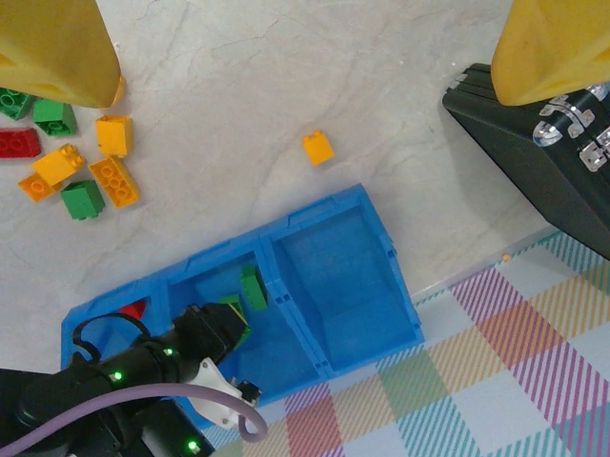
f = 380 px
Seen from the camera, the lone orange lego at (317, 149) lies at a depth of 19.0 inches.
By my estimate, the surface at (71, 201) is 18.2 inches from the camera.
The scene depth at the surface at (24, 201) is 19.1 inches.
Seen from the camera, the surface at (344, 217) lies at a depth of 21.9 inches.
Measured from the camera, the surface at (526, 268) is 24.7 inches away.
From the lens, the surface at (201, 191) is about 20.2 inches away.
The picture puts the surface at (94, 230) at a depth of 20.4 inches.
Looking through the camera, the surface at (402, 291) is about 19.6 inches away.
